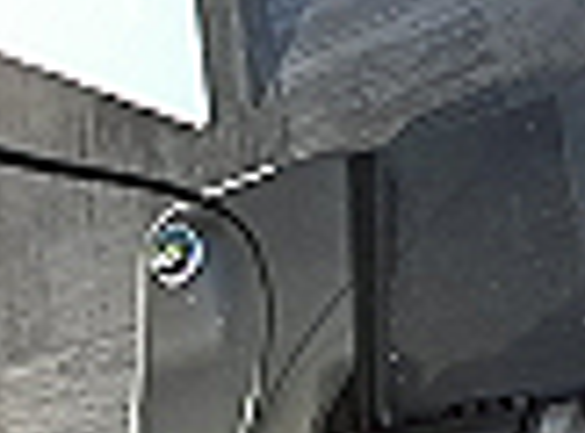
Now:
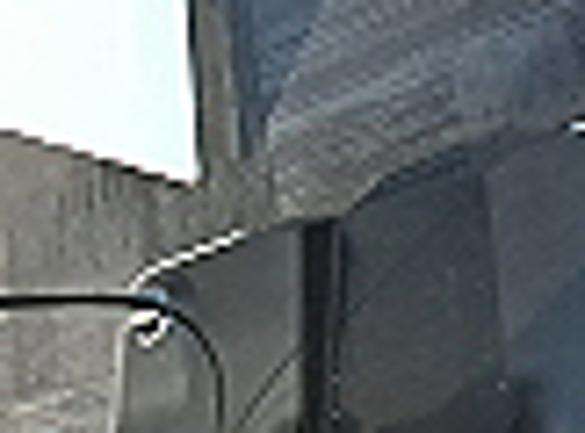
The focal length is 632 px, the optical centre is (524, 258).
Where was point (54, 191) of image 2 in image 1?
[41, 140]
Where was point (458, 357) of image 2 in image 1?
[531, 291]
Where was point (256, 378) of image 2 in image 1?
[306, 315]
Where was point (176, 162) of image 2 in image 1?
[184, 102]
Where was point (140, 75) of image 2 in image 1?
[144, 6]
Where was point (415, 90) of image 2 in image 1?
[443, 27]
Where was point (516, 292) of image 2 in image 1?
out of view
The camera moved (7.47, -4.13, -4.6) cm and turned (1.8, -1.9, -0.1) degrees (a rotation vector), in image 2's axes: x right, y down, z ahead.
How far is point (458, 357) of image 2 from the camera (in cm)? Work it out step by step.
Match in image 1: (531, 291)
Lens distortion: small
With the camera's turn undone = (531, 291) rotated by (-1.8, 1.9, 0.1) degrees = (552, 311)
Disparity in x = 552 - 458 = 94 px
Pixels from centre = 552 - 524 = 28 px
Depth = (focal length · move right - pixels from centre · move ahead) / disparity = (632 · 7.47 - 28 · (-4.6)) / 94 = (4721.04 - (-128.8)) / 94 = 4849.84 / 94 = 51.6 cm
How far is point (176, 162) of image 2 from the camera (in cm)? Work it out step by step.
Match in image 1: (184, 102)
Lens distortion: small
With the camera's turn undone = (184, 102) rotated by (-1.8, 1.9, 0.1) degrees = (213, 125)
Disparity in x = 213 - 176 = 37 px
Pixels from centre = 213 - 524 = -311 px
Depth = (focal length · move right - pixels from centre · move ahead) / disparity = (632 · 7.47 - (-311) · (-4.6)) / 37 = (4721.04 - 1430.6) / 37 = 3290.44 / 37 = 88.9 cm
